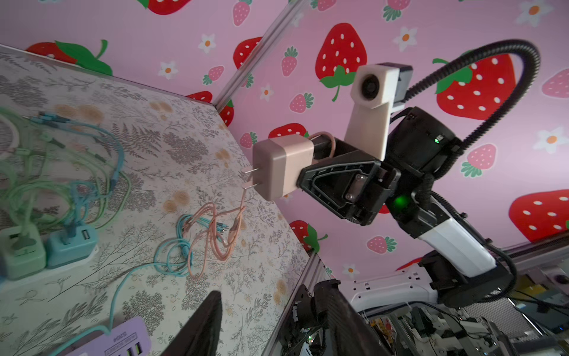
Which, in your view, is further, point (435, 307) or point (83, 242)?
point (435, 307)

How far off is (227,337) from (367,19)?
0.81 m

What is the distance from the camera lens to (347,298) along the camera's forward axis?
46.5 centimetres

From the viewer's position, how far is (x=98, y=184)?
13.83 inches

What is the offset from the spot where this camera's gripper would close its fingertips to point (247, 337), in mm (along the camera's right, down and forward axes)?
(-61, 242, 311)

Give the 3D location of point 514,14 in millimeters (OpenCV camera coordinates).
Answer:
(579, -390, 487)

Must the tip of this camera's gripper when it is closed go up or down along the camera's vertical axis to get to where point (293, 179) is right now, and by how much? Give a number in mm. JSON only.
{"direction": "up", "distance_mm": 54}

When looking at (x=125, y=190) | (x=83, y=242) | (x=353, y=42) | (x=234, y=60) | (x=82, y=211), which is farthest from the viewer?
(x=234, y=60)

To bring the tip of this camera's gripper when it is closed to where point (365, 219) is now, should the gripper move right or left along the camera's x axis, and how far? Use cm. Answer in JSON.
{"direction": "right", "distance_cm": 8.8}

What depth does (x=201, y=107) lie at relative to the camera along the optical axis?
745 mm

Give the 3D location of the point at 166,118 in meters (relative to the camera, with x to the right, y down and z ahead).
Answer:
(-0.324, -0.180, 0.577)

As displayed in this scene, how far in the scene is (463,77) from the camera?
0.54m

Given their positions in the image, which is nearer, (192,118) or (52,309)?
(52,309)

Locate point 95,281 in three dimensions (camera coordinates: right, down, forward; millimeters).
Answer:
(-260, 130, 283)

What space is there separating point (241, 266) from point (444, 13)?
0.83 metres

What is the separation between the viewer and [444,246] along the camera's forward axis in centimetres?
28.7

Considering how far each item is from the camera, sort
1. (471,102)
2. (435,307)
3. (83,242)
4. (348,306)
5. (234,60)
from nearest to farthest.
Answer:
(348,306)
(83,242)
(435,307)
(471,102)
(234,60)

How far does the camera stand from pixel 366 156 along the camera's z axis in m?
0.19

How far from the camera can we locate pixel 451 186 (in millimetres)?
595

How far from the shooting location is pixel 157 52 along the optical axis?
0.54 metres

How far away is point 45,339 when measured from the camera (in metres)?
0.23

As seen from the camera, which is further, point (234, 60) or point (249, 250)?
point (234, 60)

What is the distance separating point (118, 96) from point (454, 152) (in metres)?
0.67

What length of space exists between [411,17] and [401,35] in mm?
45

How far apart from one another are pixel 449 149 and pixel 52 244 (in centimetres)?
43.6

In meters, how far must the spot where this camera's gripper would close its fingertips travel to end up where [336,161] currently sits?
0.12

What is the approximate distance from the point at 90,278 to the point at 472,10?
97.4cm
